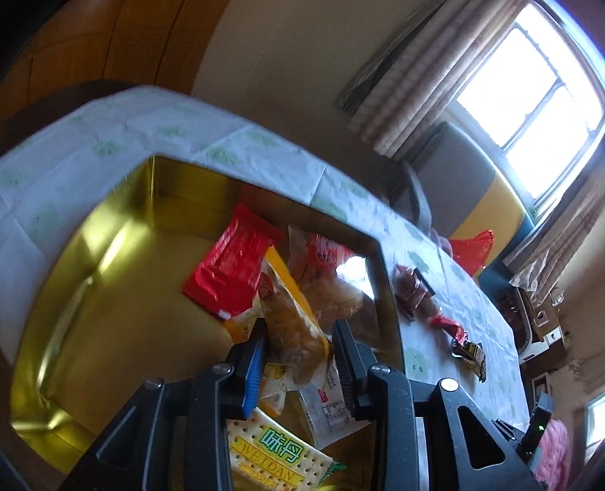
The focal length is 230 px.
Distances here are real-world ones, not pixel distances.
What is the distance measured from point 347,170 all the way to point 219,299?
4.273 ft

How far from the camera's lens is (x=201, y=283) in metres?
0.18

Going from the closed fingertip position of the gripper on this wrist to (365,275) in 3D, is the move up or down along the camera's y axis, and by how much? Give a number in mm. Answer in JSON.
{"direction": "up", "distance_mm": 24}

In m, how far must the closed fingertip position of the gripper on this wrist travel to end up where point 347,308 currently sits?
0.08

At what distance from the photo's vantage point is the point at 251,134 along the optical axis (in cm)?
39.1

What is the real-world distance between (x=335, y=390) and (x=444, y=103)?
1234mm

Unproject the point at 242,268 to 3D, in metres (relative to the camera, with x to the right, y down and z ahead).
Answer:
(-0.051, 0.004, 0.201)

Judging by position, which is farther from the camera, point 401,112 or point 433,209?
point 433,209

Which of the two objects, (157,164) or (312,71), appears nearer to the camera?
(157,164)

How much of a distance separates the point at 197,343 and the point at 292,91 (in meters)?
1.37

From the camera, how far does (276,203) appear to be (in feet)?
0.77

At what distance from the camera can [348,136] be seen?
115.0cm

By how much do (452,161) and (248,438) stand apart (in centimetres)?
122.4

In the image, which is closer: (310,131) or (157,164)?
(157,164)

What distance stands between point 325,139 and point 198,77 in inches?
39.40

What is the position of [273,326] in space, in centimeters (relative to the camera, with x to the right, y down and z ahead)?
(-1.2, 2.9, 10.5)

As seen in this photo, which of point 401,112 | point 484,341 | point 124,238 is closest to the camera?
point 124,238

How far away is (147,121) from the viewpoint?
0.29m

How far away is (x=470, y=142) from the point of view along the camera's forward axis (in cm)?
79.4

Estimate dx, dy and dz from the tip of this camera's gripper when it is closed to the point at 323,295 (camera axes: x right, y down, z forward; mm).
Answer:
(19, -9, 57)

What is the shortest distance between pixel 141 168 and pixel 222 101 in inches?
56.62

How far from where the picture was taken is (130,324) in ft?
0.47

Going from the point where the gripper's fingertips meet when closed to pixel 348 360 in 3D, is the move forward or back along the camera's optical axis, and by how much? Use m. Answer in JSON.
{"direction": "back", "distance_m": 0.044}

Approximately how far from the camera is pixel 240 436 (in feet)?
0.39

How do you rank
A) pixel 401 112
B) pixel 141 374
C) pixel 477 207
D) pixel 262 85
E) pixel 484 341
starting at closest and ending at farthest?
pixel 141 374 < pixel 484 341 < pixel 401 112 < pixel 477 207 < pixel 262 85

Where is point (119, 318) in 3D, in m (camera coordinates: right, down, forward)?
(-0.143, 0.044, 0.139)

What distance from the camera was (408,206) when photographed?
1.01 m
